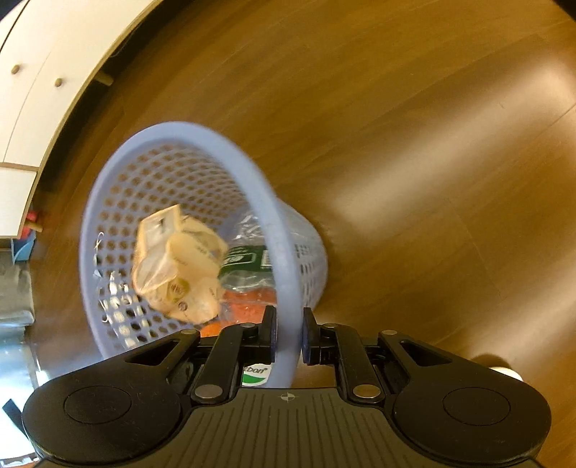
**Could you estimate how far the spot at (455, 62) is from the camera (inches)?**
about 10.0 inches

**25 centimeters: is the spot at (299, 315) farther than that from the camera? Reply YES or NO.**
NO

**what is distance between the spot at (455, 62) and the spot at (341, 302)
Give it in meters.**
about 0.375 meters

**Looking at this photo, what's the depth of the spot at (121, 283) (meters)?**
about 0.218 meters

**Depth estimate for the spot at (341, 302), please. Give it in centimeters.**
about 32.0 centimeters

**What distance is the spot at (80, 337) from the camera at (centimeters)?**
about 59.0 centimeters

